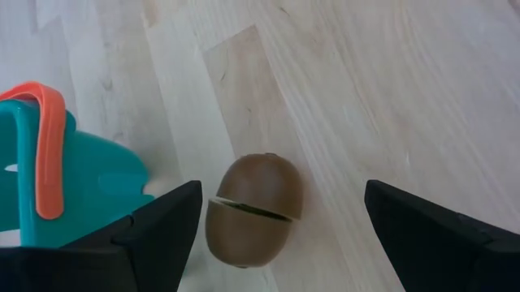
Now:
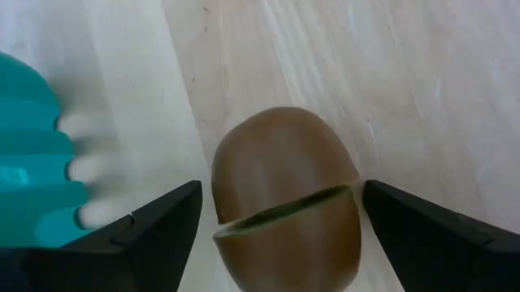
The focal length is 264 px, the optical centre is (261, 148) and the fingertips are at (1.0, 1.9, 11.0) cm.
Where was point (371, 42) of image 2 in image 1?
[361, 130]
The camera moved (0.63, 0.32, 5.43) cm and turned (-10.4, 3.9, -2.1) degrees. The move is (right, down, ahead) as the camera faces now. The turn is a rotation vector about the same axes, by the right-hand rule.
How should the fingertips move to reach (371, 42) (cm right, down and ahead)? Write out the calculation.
In image 1: (361, 130)
Lens distortion: small
Corrected for the turn = (361, 130) rotated by (10.4, -3.9, 2.1) degrees = (345, 85)
Disparity in y = 85 - 42 = 43 px
Pixels from centre = 85 - 148 = -63 px
Depth = (focal length * move down - pixels from centre * move ahead) / disparity = (264 * 0.32 - (-63) * 5.43) / 43 = (84.48 - (-342.09)) / 43 = 426.57 / 43 = 9.9 cm
Right of the camera = (x - centre x) * depth / focal length = (371 - 261) * 9.9 / 264 = 4.1 cm
Down from the camera = (y - centre y) * depth / focal length = (42 - 148) * 9.9 / 264 = -4.0 cm
From the fingertips = (right, down, depth) - fingertips = (4.1, -4.0, 9.9) - (1.0, 1.9, 11.0) = (3.1, -5.9, -1.1) cm
Would closing now pinch that exact spot? no
